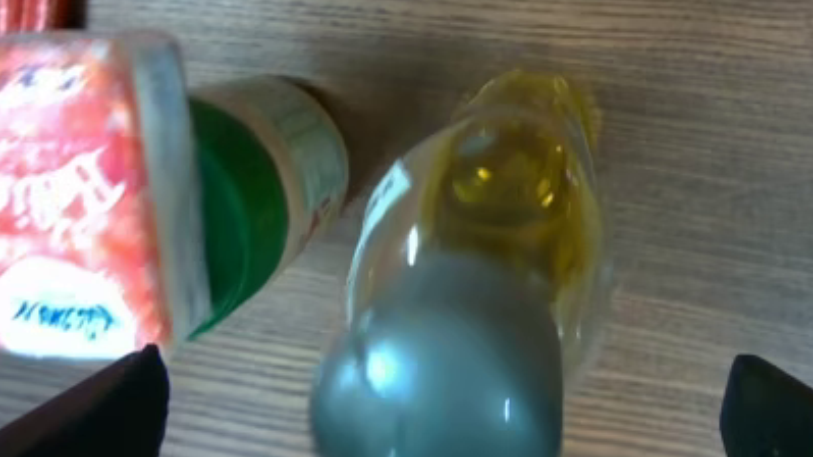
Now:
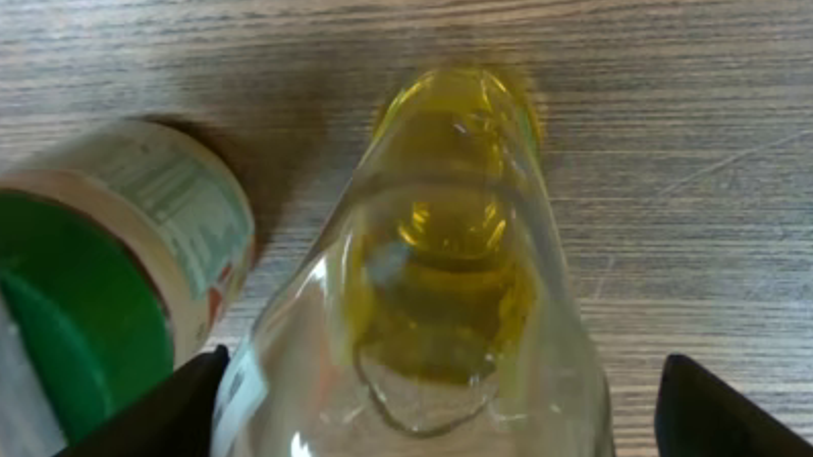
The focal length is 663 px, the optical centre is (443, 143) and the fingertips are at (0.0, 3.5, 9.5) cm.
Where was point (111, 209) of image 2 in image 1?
[263, 128]
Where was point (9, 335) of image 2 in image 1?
[195, 188]
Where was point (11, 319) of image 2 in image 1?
[199, 177]
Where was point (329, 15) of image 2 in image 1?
[440, 20]
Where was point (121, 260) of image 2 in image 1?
[266, 163]
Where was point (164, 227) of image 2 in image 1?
[294, 152]
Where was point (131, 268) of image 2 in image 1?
[272, 171]
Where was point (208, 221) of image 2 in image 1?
[322, 160]
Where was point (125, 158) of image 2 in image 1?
[271, 98]
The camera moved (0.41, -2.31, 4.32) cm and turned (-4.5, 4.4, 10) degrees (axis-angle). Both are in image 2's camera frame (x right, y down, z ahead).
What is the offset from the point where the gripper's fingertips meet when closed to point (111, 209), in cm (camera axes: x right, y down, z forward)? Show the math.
In image 1: (263, 128)
Lens distortion: small
Corrected for the turn = (263, 128) rotated by (4.5, -4.4, -10) degrees = (202, 112)
Shift in y = 112 - 209 = -97 px
Pixels from centre = 112 - 143 = -31 px
Depth = (focal length * move down - pixels from centre * move ahead) / shift = (663 * (-2.31) - (-31) * 4.32) / (-97) = (-1531.53 - (-133.92)) / (-97) = -1397.61 / (-97) = 14.4 cm
Right of the camera = (x - centre x) * depth / focal length = (111 - 443) * 14.4 / 663 = -7.2 cm
Down from the camera = (y - centre y) * depth / focal length = (209 - 143) * 14.4 / 663 = 1.4 cm
From the fingertips = (right, down, depth) - fingertips = (-7.2, 1.4, 14.4) - (0.0, 3.5, 9.5) = (-7.2, -2.1, 4.9) cm
Would closing now pinch that exact spot? no
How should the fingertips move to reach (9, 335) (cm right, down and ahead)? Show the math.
In image 1: (195, 188)
Lens distortion: small
Corrected for the turn = (195, 188) rotated by (4.5, -4.4, -10) degrees = (144, 185)
Shift in y = 185 - 335 = -150 px
Pixels from centre = 185 - 143 = 42 px
Depth = (focal length * move down - pixels from centre * move ahead) / shift = (663 * (-2.31) - 42 * 4.32) / (-150) = (-1531.53 - 181.44) / (-150) = -1712.97 / (-150) = 11.4 cm
Right of the camera = (x - centre x) * depth / focal length = (9 - 443) * 11.4 / 663 = -7.5 cm
Down from the camera = (y - centre y) * depth / focal length = (335 - 143) * 11.4 / 663 = 3.3 cm
From the fingertips = (right, down, depth) - fingertips = (-7.5, 3.3, 11.4) - (0.0, 3.5, 9.5) = (-7.5, -0.2, 1.9) cm
Would closing now pinch that exact spot? no
